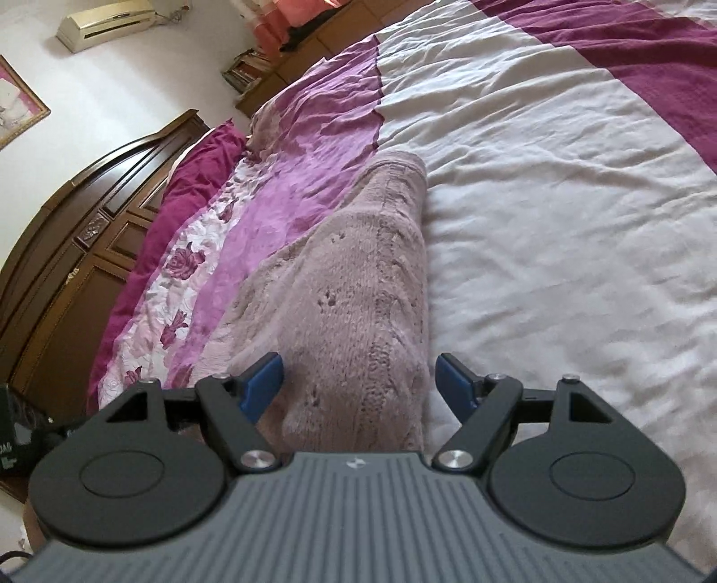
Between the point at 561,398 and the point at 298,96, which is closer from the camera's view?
the point at 561,398

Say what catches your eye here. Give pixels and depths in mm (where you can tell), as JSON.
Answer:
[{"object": "bed", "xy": [560, 215], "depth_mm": 178}, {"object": "sweater", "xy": [358, 323]}]

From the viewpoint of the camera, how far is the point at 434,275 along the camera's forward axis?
0.716 feet

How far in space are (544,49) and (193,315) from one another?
69.0 centimetres

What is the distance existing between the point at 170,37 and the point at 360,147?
8.553 ft

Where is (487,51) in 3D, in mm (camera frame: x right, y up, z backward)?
(198, 348, -396)

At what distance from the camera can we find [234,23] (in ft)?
6.315

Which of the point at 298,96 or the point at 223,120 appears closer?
the point at 298,96

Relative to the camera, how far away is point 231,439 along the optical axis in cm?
6.2

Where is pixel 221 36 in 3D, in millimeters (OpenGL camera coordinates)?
(-1104, 1968, -2007)

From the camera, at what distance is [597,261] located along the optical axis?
0.473 feet

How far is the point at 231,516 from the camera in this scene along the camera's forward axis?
4.0 centimetres

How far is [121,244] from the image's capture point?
1.052 metres

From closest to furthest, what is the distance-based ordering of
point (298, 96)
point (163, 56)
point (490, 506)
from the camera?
point (490, 506) → point (298, 96) → point (163, 56)

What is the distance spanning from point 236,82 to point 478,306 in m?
2.762

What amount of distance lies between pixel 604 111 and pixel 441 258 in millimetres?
189

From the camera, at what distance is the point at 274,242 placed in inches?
19.45

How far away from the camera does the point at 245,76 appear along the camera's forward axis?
2170 millimetres
